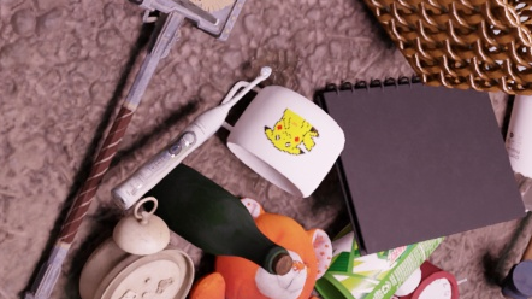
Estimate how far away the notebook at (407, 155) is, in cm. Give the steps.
Edge pixels: (397, 78), (444, 237)
Real span across the view ≈ 17.0 cm
Apparent span = sqrt((444 - 397)^2 + (237 - 78)^2) = 166 px
Focal length ≈ 1100 px
Distance = focal length * real span / apparent span = 1100 * 17.0 / 166 = 112.7 cm
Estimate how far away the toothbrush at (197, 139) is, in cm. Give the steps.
Edge pixels: (116, 204), (271, 68)
Real span across the view ≈ 17.8 cm
Apparent span = sqrt((271 - 116)^2 + (204 - 68)^2) = 206 px
Distance = focal length * real span / apparent span = 1100 * 17.8 / 206 = 95.0 cm
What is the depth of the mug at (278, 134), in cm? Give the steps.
Edge pixels: (244, 109), (329, 172)
Real span across the view ≈ 9.7 cm
Apparent span = sqrt((329 - 244)^2 + (172 - 109)^2) = 106 px
Distance = focal length * real span / apparent span = 1100 * 9.7 / 106 = 100.7 cm
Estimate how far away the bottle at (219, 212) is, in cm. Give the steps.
Edge pixels: (158, 183), (290, 270)
Real span across the view ≈ 13.4 cm
Apparent span = sqrt((290 - 158)^2 + (270 - 183)^2) = 158 px
Distance = focal length * real span / apparent span = 1100 * 13.4 / 158 = 93.3 cm
